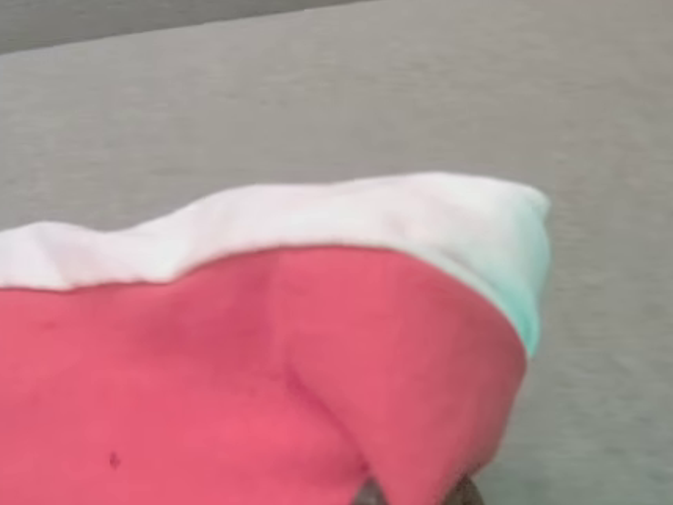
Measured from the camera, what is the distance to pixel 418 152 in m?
0.255

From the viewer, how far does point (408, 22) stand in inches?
12.62

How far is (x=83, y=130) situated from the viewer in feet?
0.919

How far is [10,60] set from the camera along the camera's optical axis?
12.83 inches

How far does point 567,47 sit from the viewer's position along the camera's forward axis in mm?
300

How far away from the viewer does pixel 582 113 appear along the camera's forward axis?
0.874 ft

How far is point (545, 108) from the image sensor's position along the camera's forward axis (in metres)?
0.269

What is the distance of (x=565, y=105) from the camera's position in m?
0.270

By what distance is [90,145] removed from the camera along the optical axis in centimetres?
27.2

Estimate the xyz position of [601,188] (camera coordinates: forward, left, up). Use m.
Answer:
(0.235, -0.079, 0.019)
